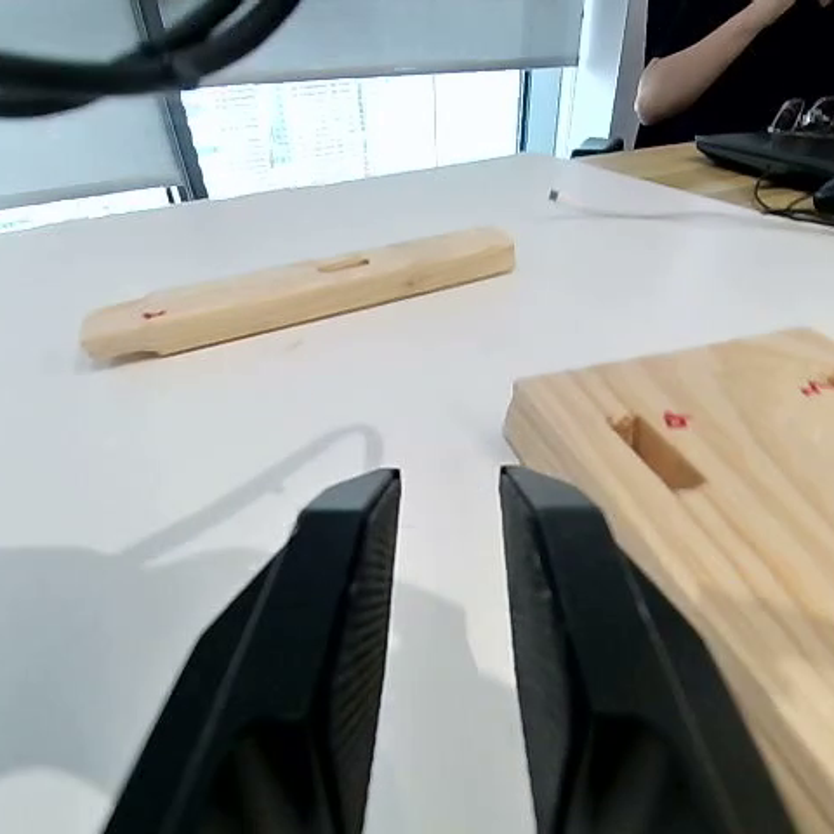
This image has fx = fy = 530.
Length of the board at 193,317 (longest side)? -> 9.6 inches
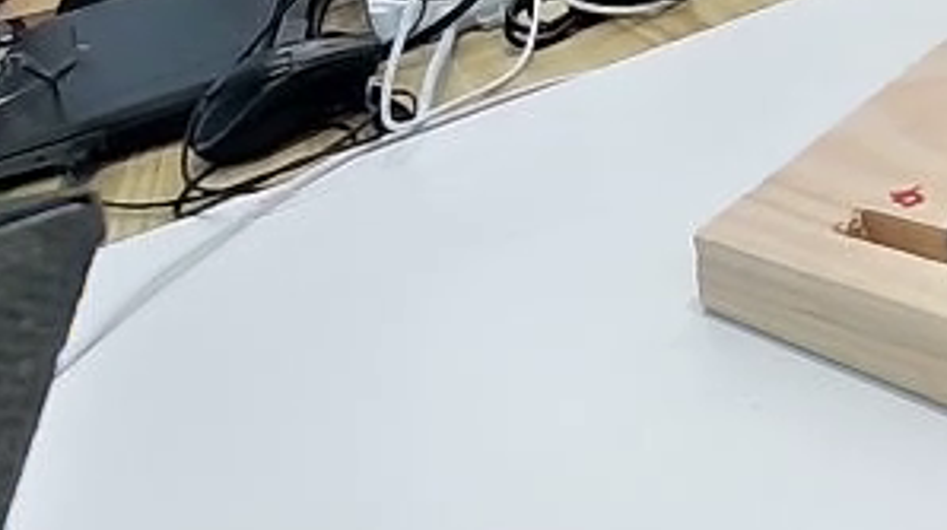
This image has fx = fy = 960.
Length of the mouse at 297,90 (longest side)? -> 4.2 inches
